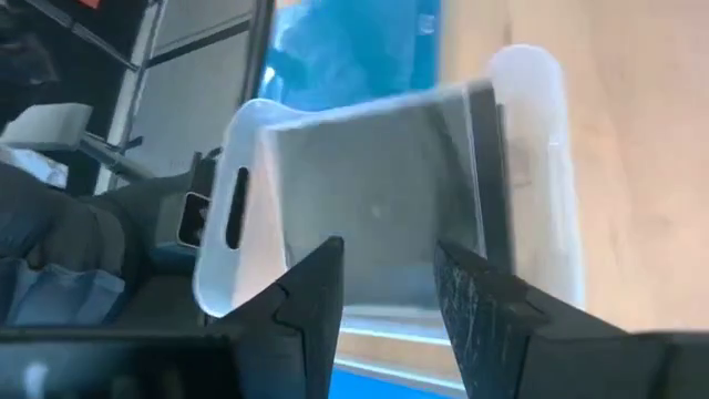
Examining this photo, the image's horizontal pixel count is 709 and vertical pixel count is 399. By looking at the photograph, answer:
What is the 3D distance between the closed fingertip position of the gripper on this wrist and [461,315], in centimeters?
2.9

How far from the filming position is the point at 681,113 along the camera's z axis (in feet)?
0.653

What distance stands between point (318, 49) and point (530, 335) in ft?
1.007

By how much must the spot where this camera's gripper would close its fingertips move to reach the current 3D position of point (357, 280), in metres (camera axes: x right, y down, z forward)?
(-0.009, 0.027, 0.093)

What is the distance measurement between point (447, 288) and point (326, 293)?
0.034m

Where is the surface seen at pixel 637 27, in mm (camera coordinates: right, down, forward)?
(178, -109, 224)

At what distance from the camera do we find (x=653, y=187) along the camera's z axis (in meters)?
0.194

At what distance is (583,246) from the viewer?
0.198 m

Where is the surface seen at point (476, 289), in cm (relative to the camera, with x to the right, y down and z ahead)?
(2.6, 1.9, 7.6)

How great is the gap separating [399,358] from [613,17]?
25.8cm

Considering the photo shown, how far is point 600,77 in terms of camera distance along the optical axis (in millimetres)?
223

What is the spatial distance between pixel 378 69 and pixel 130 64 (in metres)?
2.130

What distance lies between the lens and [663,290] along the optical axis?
0.178 m

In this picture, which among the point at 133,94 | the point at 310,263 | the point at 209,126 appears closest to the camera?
the point at 310,263

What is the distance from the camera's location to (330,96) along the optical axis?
0.299 meters

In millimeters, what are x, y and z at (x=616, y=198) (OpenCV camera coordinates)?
(147, -1, 199)

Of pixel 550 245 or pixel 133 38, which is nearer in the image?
pixel 550 245

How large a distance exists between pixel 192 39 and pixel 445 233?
2019 mm

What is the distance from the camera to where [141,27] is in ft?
6.629

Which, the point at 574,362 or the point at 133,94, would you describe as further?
the point at 133,94

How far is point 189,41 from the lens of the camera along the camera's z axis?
181.3 cm

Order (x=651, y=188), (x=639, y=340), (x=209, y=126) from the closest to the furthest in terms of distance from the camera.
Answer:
(x=639, y=340), (x=651, y=188), (x=209, y=126)

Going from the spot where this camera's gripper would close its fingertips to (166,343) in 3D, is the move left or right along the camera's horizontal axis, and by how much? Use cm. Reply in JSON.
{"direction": "left", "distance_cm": 2.9}

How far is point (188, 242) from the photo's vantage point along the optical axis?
27.0 cm

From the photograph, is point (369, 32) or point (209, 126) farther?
point (209, 126)

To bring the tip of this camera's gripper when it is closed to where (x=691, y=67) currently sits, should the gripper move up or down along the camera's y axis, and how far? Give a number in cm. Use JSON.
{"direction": "up", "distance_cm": 9.5}
